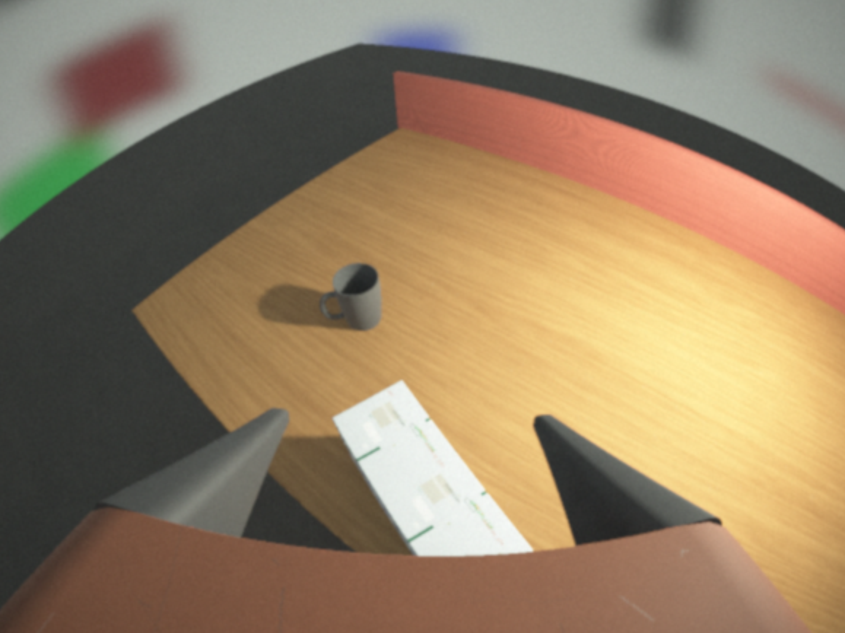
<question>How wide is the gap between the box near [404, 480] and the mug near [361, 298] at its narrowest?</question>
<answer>18.7 centimeters</answer>
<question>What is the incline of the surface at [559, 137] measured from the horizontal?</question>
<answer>90°</answer>
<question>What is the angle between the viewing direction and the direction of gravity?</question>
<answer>40°</answer>
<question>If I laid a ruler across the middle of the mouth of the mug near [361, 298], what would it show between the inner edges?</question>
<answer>6.9 centimeters</answer>
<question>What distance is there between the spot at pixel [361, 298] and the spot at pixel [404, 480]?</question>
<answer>30.2 centimeters</answer>
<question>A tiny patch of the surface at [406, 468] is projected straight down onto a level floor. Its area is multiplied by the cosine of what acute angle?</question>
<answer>0°</answer>
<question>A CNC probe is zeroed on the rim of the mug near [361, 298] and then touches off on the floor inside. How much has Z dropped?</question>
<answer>8.6 centimeters</answer>
